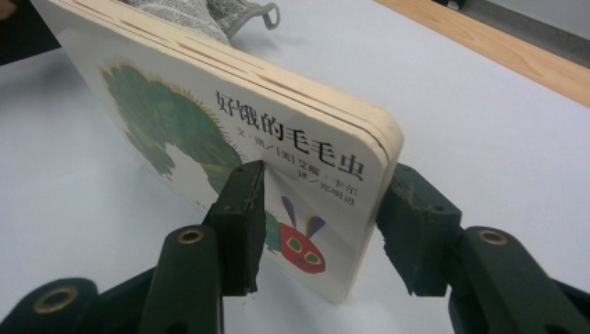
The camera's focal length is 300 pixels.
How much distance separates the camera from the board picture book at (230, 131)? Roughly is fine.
Around 4 inches.

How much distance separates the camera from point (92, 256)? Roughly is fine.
Around 7 inches.

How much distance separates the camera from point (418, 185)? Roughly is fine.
Around 3 inches.

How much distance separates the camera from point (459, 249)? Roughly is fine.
Around 3 inches.

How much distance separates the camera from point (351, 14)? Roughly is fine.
Around 14 inches.

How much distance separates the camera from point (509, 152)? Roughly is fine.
Around 9 inches.

